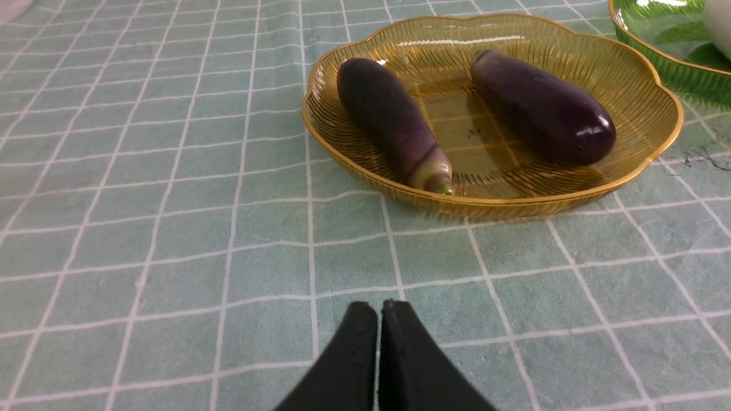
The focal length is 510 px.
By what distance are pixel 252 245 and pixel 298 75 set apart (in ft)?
0.703

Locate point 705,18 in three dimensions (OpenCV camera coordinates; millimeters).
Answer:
(288, -166, 441)

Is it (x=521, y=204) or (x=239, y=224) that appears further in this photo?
(x=239, y=224)

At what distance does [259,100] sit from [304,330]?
9.48 inches

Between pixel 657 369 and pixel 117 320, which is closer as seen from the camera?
pixel 657 369

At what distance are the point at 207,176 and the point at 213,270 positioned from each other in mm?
93

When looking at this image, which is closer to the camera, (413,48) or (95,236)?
(95,236)

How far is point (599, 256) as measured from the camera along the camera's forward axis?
28.9 cm

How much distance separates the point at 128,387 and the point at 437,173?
0.194m

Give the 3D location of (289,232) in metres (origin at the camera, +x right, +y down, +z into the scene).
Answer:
(-0.048, 0.012, 0.314)

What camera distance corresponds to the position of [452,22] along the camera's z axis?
436mm

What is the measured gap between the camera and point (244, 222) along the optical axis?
322mm

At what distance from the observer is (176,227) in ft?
1.061

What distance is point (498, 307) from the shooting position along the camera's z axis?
26.6 centimetres

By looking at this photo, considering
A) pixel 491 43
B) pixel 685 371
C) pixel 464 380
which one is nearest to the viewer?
pixel 464 380

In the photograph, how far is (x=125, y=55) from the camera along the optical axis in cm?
51.6

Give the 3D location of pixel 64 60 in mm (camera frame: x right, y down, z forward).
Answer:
(-301, -150, 513)

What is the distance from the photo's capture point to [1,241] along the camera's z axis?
0.322m

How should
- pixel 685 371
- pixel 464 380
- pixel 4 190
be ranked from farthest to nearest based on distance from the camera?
pixel 4 190 → pixel 685 371 → pixel 464 380

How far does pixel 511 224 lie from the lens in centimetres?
31.0

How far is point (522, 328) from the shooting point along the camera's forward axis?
0.256 m

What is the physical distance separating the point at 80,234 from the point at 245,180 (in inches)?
4.20

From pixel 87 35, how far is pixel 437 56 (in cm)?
38.5
